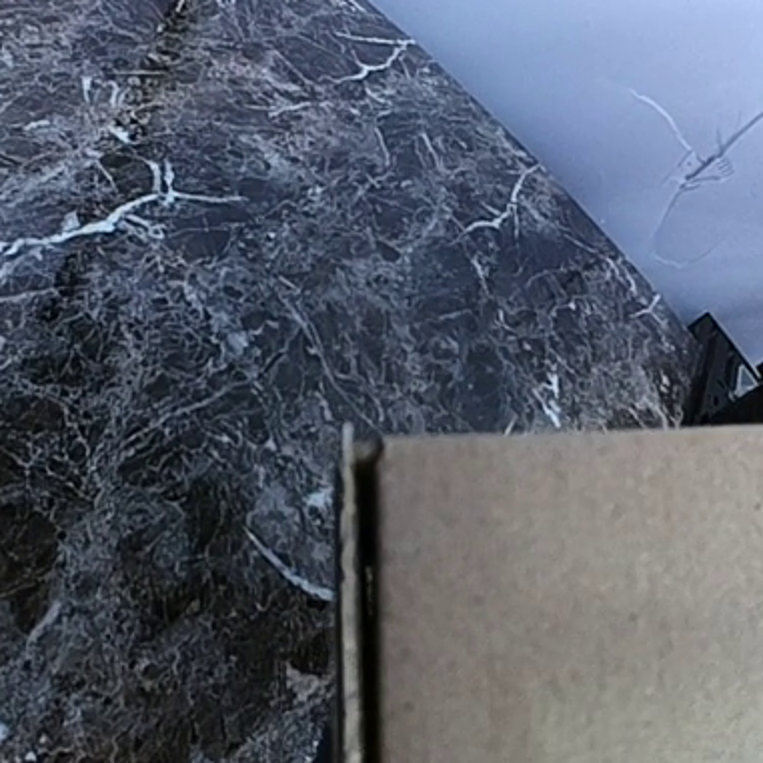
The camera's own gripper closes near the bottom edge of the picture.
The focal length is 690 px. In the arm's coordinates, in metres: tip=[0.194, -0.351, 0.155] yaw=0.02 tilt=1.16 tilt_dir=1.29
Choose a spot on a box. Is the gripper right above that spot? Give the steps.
Box: pixel (691, 643)
Going straight down, the gripper lands at: (390, 745)
Error right in the image ≈ -0.012 m, ignoring height (the point only appears right of the landing spot because of the viewpoint)
Error up in the image ≈ -0.002 m
Image right, in the arm's axes = (cos(yaw), sin(yaw)) = (cos(0.02), sin(0.02)) = (1.000, 0.020)
Image up, in the arm's axes = (-sin(yaw), cos(yaw)) = (-0.020, 1.000)
Move = error right × image right + error up × image up = -0.012 × (1.000, 0.020) + (-0.002) × (-0.020, 1.000) = (-0.012, -0.002) m
Goal = tip + move = (0.194, -0.351) + (-0.012, -0.002) = (0.182, -0.353) m
Distance to move = √((-0.012)² + (-0.002)²) = 0.012 m
Lined up (within 0.02 m)? 0.012 < 0.02, so yes
